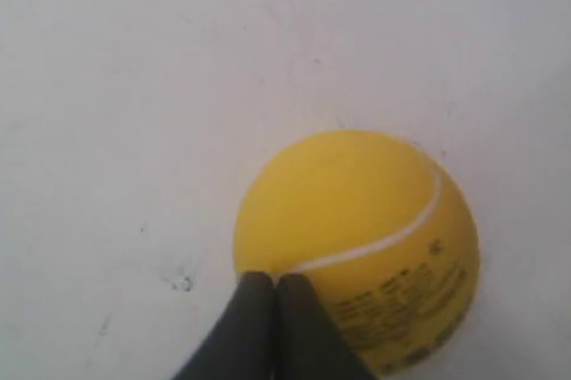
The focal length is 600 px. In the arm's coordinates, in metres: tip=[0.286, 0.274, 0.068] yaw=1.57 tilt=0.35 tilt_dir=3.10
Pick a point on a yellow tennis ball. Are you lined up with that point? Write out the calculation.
Yellow tennis ball: at (362, 225)
Going straight down, the gripper lands at: (267, 271)
Offset right in the image ≈ 0.019 m
Offset up in the image ≈ 0.018 m
Image right, in the arm's axes = (cos(yaw), sin(yaw)) = (cos(1.57), sin(1.57)) = (0.001, 1.000)
Image up, in the arm's axes = (-sin(yaw), cos(yaw)) = (-1.000, 0.001)
Move = offset right × image right + offset up × image up = 0.019 × (0.001, 1.000) + 0.018 × (-1.000, 0.001) = (-0.018, 0.019) m
New position = tip + move = (0.286, 0.274) + (-0.018, 0.019) = (0.268, 0.293) m
Length of the move = √((-0.018)² + 0.019²) = 0.026 m
Lined up (within 0.02 m)? 0.026 ≥ 0.02, so no
